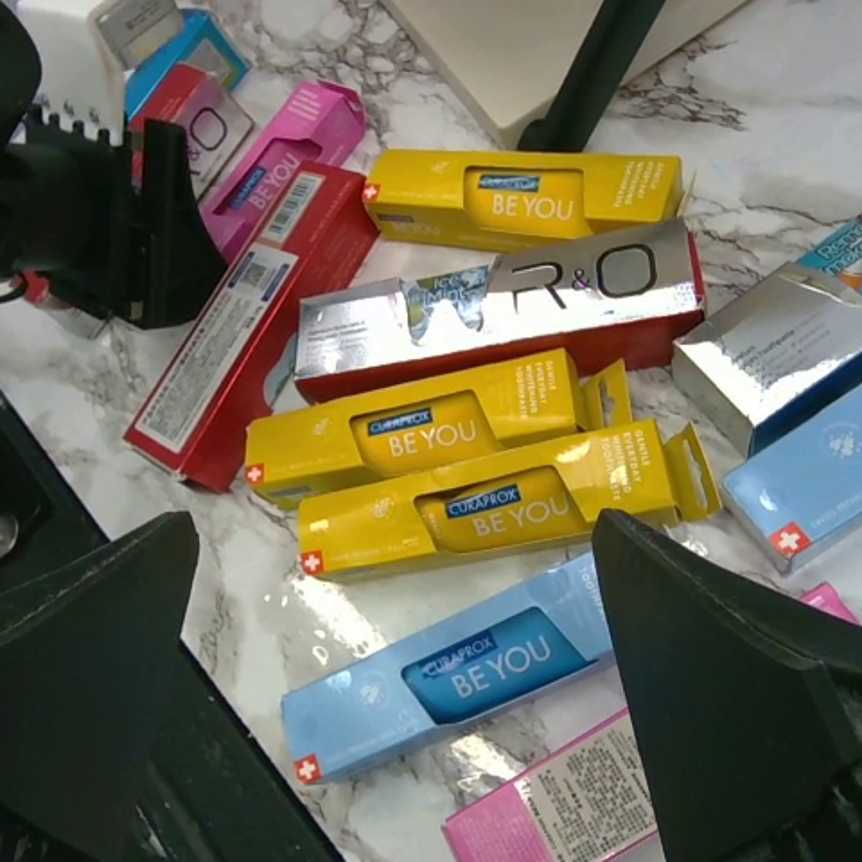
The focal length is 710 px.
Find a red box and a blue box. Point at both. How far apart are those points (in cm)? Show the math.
Red box: pixel (228, 369), depth ≈ 36.0 cm
Blue box: pixel (528, 638), depth ≈ 27.3 cm
Difference in the image plane ≈ 17.9 cm
Depth difference = 36.0 − 27.3 = 8.7 cm
Straight-line distance = √(difference in the image plane² + depth difference²) = √(17.9² + 8.7²) = 19.9 cm
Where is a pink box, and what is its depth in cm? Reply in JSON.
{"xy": [320, 124], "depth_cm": 42.1}
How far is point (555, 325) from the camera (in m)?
0.30
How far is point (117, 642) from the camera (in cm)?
11.0
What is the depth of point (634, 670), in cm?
12.1
